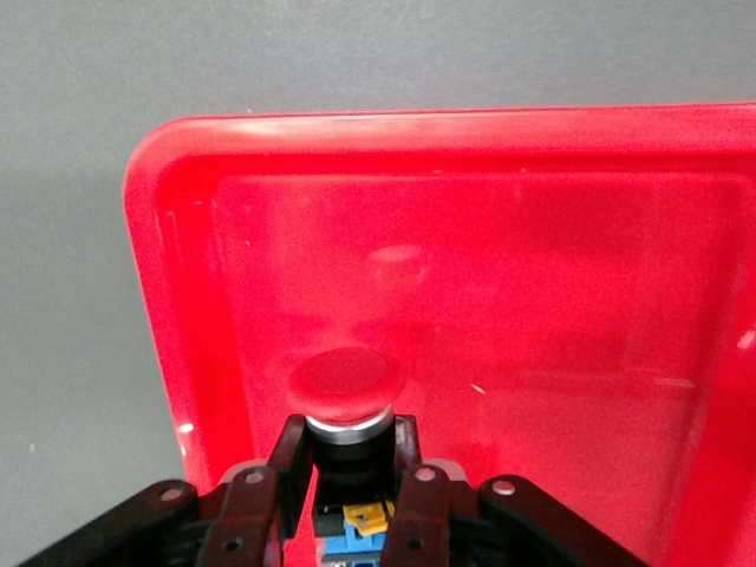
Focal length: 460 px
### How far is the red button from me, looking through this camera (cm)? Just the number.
14.3

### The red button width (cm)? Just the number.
3.6

